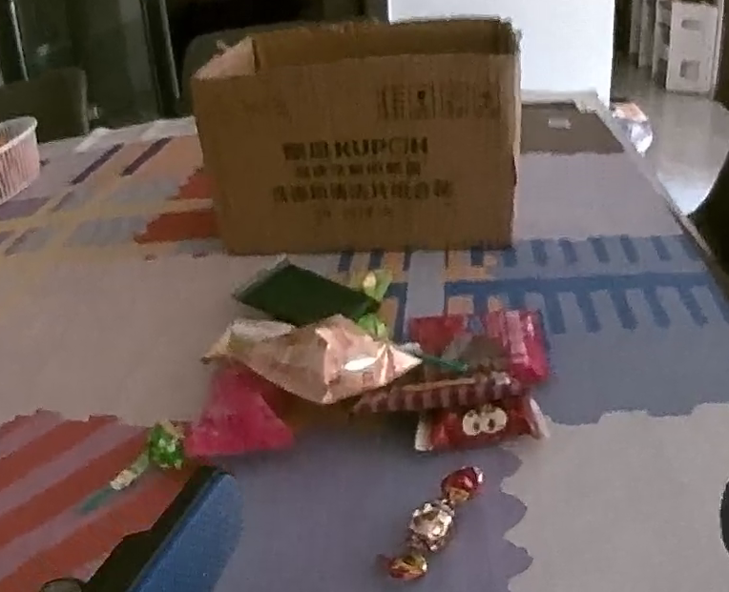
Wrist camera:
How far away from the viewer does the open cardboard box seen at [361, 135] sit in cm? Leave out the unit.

39.4

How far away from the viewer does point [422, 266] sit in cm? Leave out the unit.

42.9

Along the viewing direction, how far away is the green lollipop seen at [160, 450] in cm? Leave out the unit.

28.6

